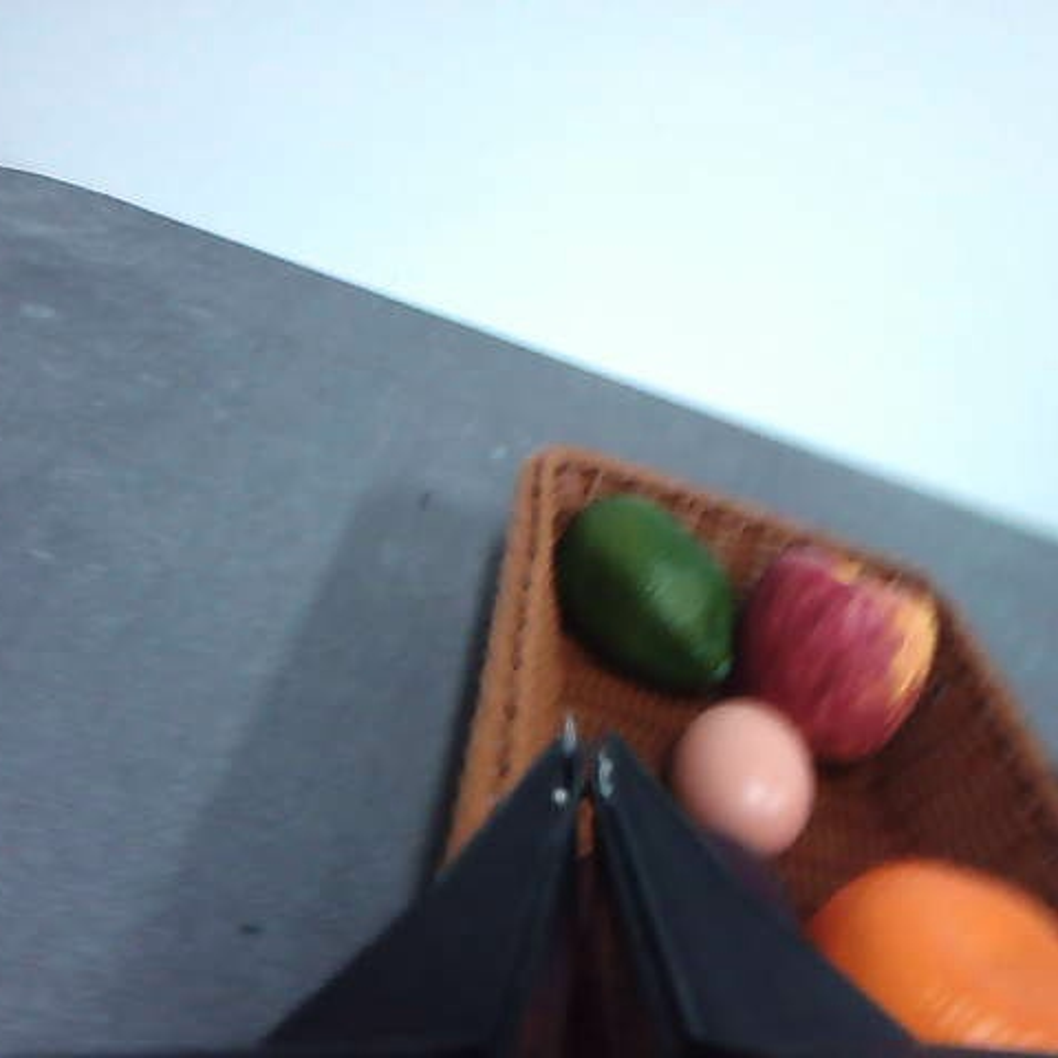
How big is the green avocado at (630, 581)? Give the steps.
Actual size ≈ 8.2 cm
Edges: (572, 523), (725, 676)
Size in the image = √((725 - 572)² + (676 - 523)²) = 216 px
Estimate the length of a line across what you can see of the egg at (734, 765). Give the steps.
Actual size ≈ 4.5 cm
Edges: (680, 738), (812, 804)
Size in the image = √((812 - 680)² + (804 - 738)²) = 148 px
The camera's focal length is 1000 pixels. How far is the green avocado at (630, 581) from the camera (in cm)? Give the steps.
Distance = focal length · actual size / size in the image = 1000 · 8.2 / 216 = 38.0 cm
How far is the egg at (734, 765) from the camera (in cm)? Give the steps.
Distance = focal length · actual size / size in the image = 1000 · 4.5 / 148 = 30.4 cm
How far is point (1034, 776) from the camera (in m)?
0.335
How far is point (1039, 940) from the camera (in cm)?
24.6
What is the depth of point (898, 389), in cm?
74.0
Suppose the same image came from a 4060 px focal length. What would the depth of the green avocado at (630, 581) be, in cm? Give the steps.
Distance = focal length · actual size / size in the image = 4060 · 8.2 / 216 = 154.1 cm
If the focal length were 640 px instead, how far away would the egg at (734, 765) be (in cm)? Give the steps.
Distance = focal length · actual size / size in the image = 640 · 4.5 / 148 = 19.5 cm
